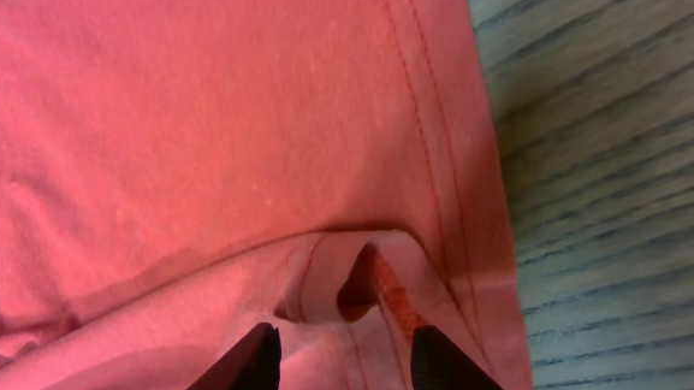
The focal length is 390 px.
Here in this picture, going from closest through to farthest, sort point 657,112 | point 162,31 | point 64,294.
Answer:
point 657,112 < point 162,31 < point 64,294

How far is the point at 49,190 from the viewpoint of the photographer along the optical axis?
148mm

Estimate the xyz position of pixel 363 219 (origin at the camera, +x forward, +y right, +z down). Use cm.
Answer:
(11.7, 0.5, 0.7)

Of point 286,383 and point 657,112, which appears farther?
point 286,383

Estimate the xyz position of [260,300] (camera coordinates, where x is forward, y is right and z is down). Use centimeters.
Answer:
(13.0, -2.9, 3.5)

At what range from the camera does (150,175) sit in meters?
0.13

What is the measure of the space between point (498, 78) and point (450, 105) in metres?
0.01

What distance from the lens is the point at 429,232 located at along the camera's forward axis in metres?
0.11

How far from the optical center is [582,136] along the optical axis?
0.10 m

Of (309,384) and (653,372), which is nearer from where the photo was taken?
(653,372)

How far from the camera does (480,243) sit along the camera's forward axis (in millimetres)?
110

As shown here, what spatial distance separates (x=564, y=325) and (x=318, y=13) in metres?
0.11

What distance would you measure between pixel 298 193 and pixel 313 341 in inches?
1.97

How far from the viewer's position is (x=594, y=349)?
0.11m

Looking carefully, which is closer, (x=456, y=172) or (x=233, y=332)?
(x=456, y=172)

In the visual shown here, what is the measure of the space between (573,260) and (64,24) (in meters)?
0.17

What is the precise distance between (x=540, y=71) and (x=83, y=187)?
0.511ft

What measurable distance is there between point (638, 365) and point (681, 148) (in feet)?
0.20

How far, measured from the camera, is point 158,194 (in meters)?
0.14

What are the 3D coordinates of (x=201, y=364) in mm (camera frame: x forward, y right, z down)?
(147, -56, 65)

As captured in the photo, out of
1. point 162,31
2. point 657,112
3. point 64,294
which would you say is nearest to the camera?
point 657,112

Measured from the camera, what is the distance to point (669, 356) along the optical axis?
0.10 meters

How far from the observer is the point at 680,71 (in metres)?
0.09
